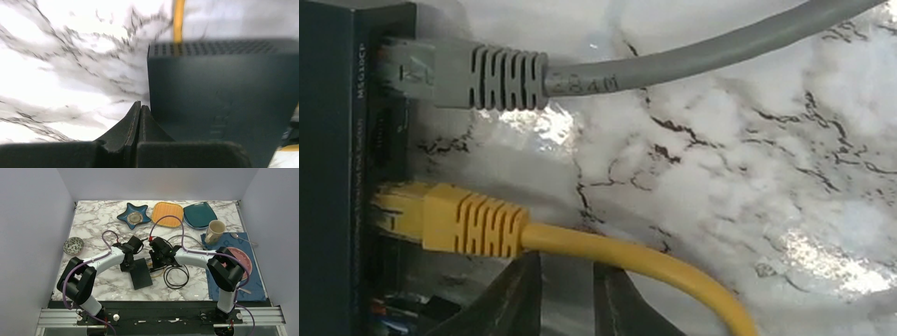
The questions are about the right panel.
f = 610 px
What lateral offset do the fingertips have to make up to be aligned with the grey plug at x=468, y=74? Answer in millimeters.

18 mm left.

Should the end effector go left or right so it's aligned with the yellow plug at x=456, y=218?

Should be left.

